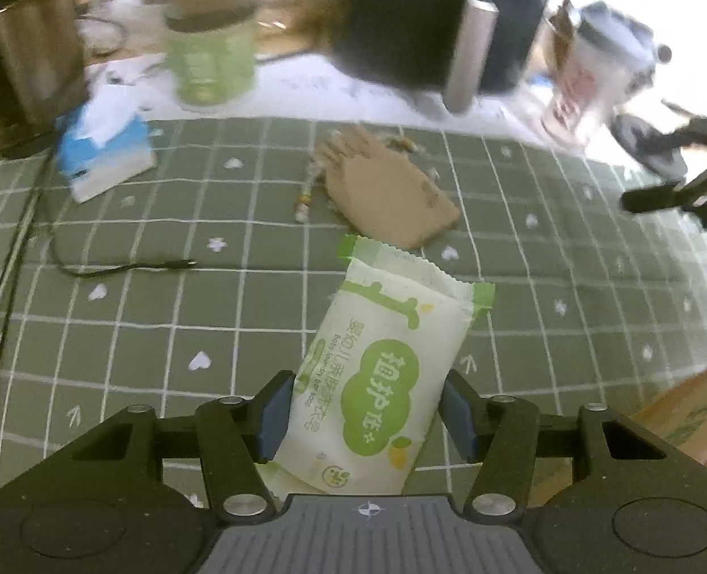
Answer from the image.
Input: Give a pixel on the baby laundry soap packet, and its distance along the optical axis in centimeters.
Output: 372,388, 12.0 centimeters
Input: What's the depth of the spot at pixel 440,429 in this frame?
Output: 27.1 centimeters
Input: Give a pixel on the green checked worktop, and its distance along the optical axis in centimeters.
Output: 145,314, 28.7 centimeters
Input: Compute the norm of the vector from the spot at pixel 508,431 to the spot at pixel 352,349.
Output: 5.5 centimeters
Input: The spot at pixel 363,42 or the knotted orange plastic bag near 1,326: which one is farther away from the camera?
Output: Not in view
